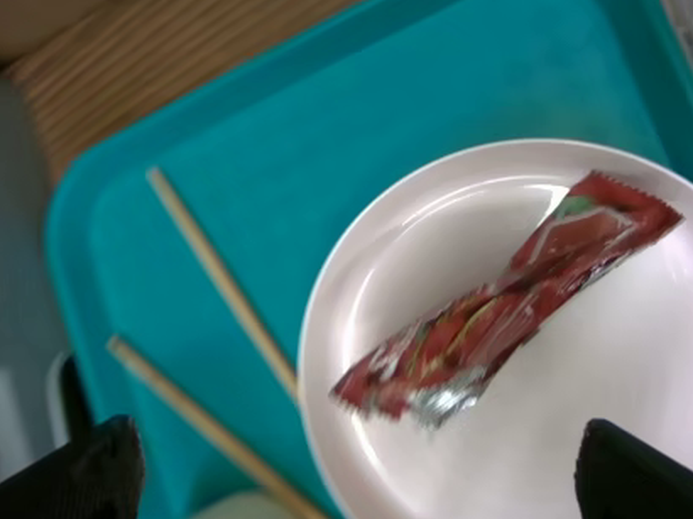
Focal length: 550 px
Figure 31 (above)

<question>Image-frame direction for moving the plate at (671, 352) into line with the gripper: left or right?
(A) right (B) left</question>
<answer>(B) left</answer>
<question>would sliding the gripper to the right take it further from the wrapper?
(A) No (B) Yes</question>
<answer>(A) No</answer>
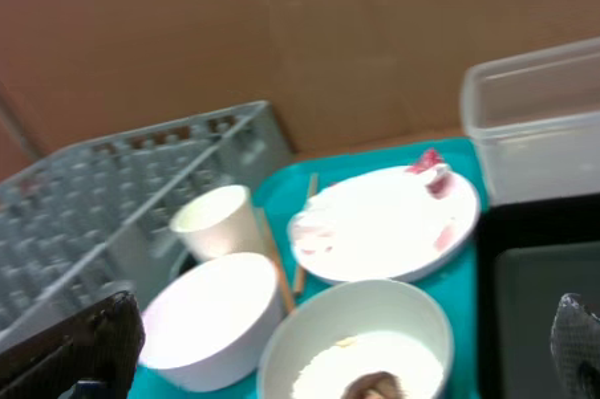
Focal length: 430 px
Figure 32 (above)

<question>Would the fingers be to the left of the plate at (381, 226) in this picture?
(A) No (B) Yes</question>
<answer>(B) Yes</answer>
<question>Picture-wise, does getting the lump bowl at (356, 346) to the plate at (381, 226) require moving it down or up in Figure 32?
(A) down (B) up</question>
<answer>(B) up</answer>
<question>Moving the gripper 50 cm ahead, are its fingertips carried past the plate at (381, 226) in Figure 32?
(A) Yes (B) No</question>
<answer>(A) Yes</answer>
